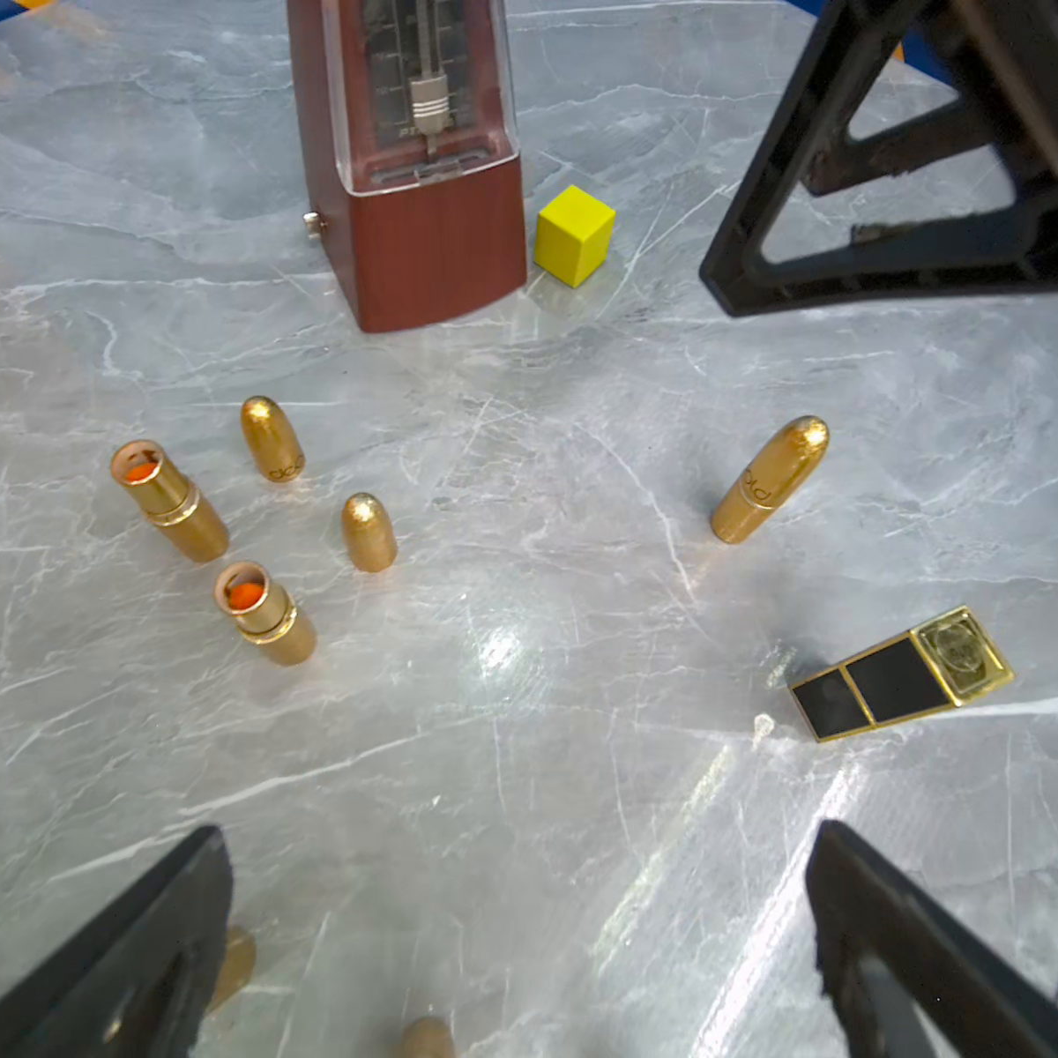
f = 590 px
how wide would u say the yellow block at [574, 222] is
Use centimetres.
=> 4.0 cm
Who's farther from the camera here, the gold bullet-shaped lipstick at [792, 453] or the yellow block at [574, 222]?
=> The yellow block
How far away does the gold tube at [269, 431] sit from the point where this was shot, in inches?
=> 9.2 in
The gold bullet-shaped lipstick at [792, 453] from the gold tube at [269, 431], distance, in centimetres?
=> 19.7 cm
